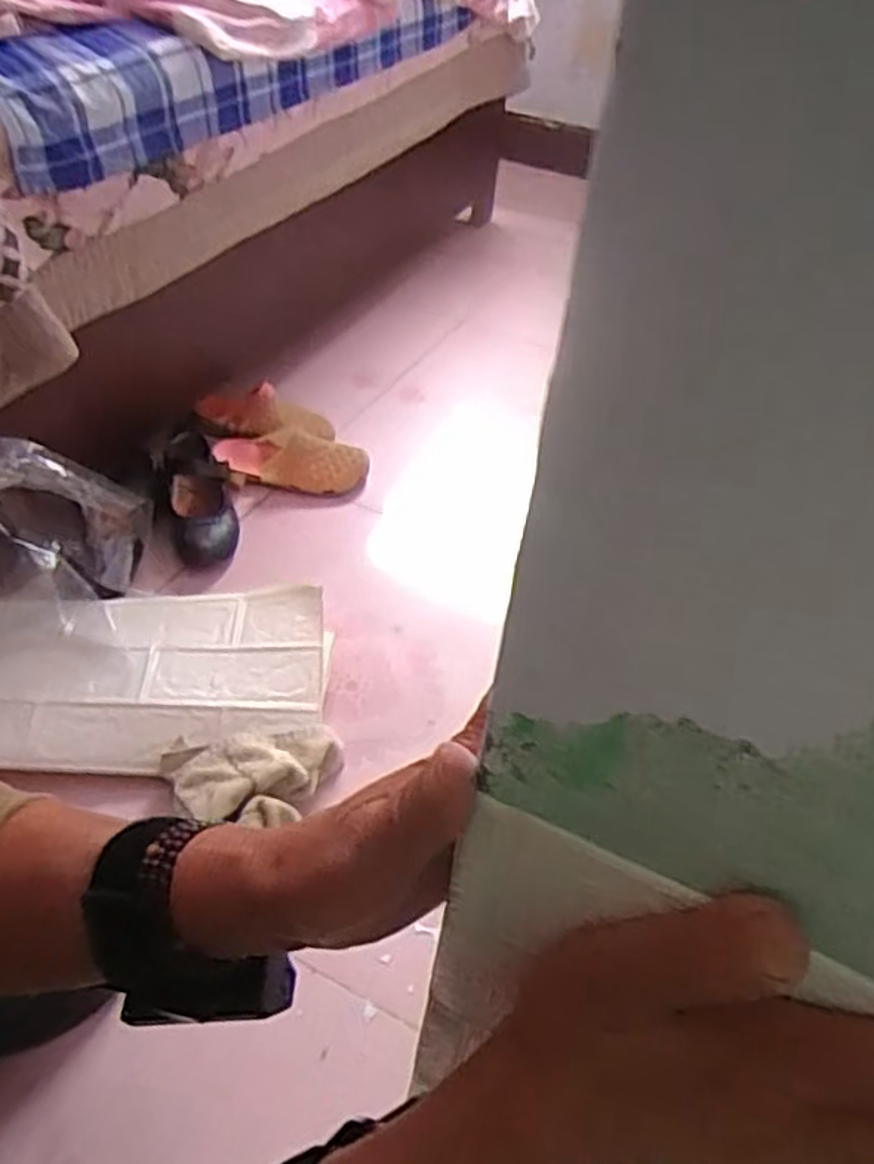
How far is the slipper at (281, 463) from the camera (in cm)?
131.6
